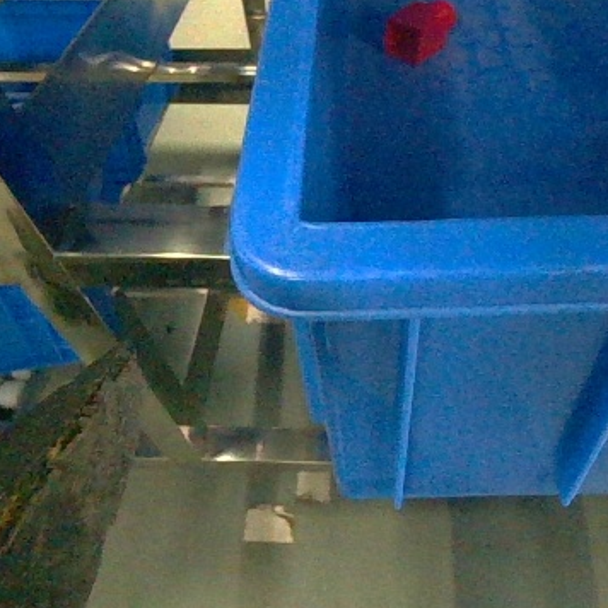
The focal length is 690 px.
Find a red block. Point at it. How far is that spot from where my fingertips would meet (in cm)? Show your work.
Where the fingertips would meet: pixel (429, 374), depth ≈ 10.1 cm
Red block: pixel (417, 29), depth ≈ 51.8 cm
Forward = object depth − fingertip depth = 51.8 − 10.1 = 41.7 cm
Right of the fingertips ≈ 2.8 cm
Down from the fingertips ≈ -16.7 cm
Total distance = √(forward² + right² + down²) = √(41.7² + 2.8² + (-16.7)²) = 45.0 cm
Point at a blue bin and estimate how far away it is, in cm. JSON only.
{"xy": [491, 251], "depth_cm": 15.9}
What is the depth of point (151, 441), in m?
0.732
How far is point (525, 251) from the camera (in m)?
0.159
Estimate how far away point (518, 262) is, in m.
0.157
